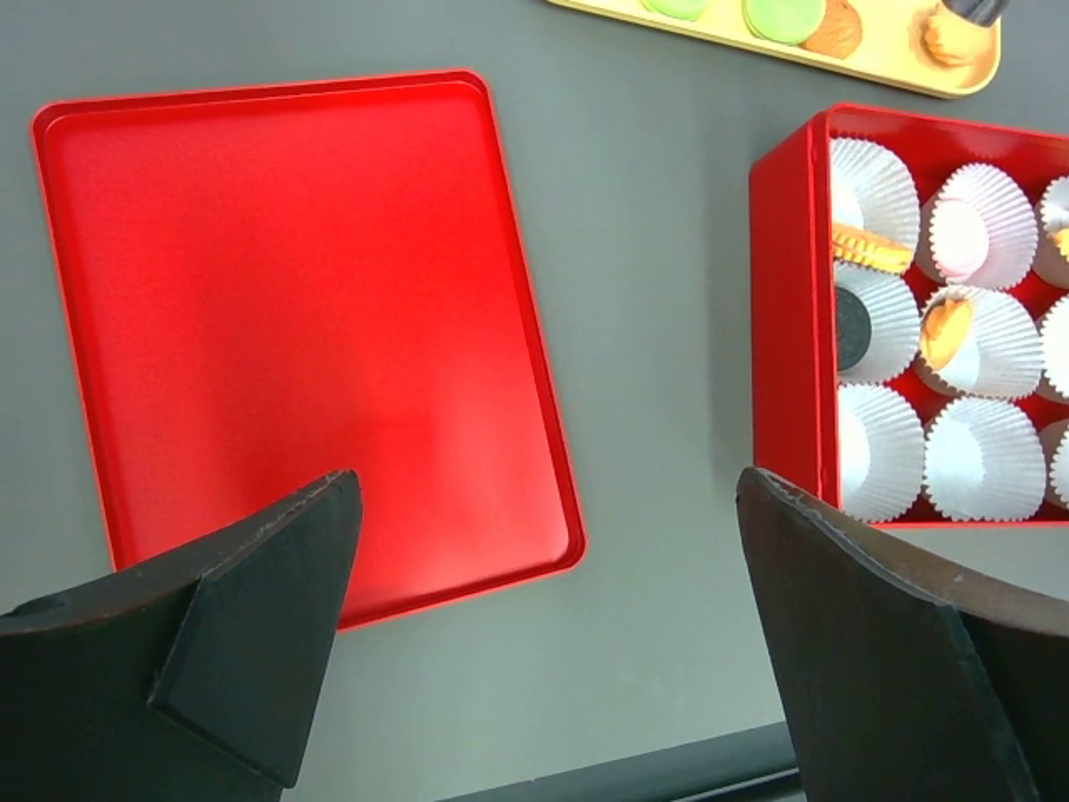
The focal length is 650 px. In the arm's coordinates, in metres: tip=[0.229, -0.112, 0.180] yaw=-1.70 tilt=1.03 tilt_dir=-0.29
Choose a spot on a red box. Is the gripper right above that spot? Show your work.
Red box: at (792, 284)
Spot straight below the gripper: (465, 489)
Gap right in the image ≈ 0.154 m
Gap up in the image ≈ 0.099 m
Image right, in the arm's axes = (cos(yaw), sin(yaw)) = (cos(-1.70), sin(-1.70)) = (-0.129, -0.992)
Image up, in the arm's axes = (-sin(yaw), cos(yaw)) = (0.992, -0.129)
Move = gap right × image right + gap up × image up = 0.154 × (-0.129, -0.992) + 0.099 × (0.992, -0.129) = (0.078, -0.166) m
New position = tip + move = (0.229, -0.112) + (0.078, -0.166) = (0.307, -0.278) m
Length of the move = √(0.078² + (-0.166)²) = 0.183 m
Lined up (within 0.02 m)? 0.183 ≥ 0.02, so no
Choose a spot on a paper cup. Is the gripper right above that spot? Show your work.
Paper cup: at (986, 466)
Spot straight below the gripper: (465, 489)
Gap right in the image ≈ 0.284 m
Gap up in the image ≈ 0.011 m
Image right, in the arm's axes = (cos(yaw), sin(yaw)) = (cos(-1.70), sin(-1.70)) = (-0.129, -0.992)
Image up, in the arm's axes = (-sin(yaw), cos(yaw)) = (0.992, -0.129)
Move = gap right × image right + gap up × image up = 0.284 × (-0.129, -0.992) + 0.011 × (0.992, -0.129) = (-0.026, -0.283) m
New position = tip + move = (0.229, -0.112) + (-0.026, -0.283) = (0.203, -0.395) m
Length of the move = √((-0.026)² + (-0.283)²) = 0.284 m
Lined up (within 0.02 m)? 0.284 ≥ 0.02, so no
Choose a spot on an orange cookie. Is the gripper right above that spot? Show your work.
Orange cookie: at (837, 37)
Spot straight below the gripper: (465, 489)
Gap right in the image ≈ 0.208 m
Gap up in the image ≈ 0.256 m
Image right, in the arm's axes = (cos(yaw), sin(yaw)) = (cos(-1.70), sin(-1.70)) = (-0.129, -0.992)
Image up, in the arm's axes = (-sin(yaw), cos(yaw)) = (0.992, -0.129)
Move = gap right × image right + gap up × image up = 0.208 × (-0.129, -0.992) + 0.256 × (0.992, -0.129) = (0.227, -0.239) m
New position = tip + move = (0.229, -0.112) + (0.227, -0.239) = (0.456, -0.351) m
Length of the move = √(0.227² + (-0.239)²) = 0.330 m
Lined up (within 0.02 m)? 0.330 ≥ 0.02, so no
